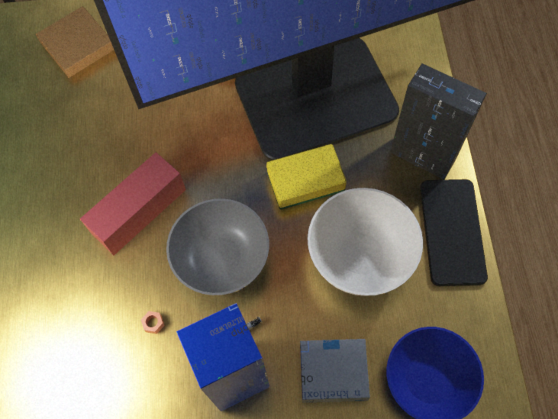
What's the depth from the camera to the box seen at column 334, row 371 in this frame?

82.3 centimeters

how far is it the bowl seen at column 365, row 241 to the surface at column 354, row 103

22.2 centimeters

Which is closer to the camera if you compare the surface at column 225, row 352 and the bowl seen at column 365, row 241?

the surface at column 225, row 352

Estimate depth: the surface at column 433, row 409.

82.0 centimeters

